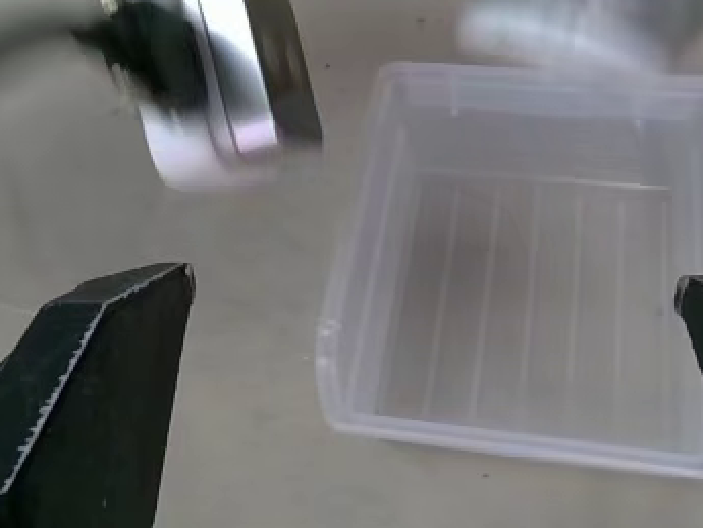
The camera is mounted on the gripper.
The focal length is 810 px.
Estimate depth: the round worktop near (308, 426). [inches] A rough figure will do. I can't spot any round worktop.
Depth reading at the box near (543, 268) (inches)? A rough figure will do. Looking through the camera, the box near (543, 268) is about 10 inches away.
